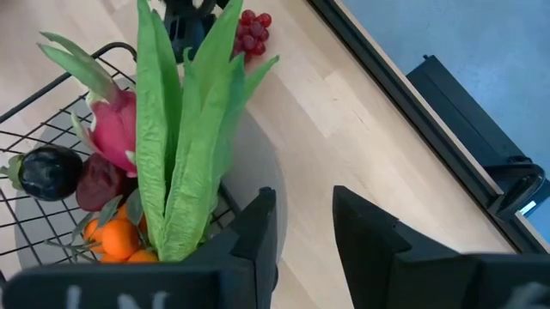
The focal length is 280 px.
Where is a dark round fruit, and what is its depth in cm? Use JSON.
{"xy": [50, 170], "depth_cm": 30.1}
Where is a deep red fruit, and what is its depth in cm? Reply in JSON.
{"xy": [249, 41], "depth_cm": 34.7}
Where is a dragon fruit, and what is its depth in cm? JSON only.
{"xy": [109, 136], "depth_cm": 28.3}
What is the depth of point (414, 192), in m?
0.355
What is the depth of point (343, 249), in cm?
8.9
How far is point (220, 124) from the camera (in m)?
0.167
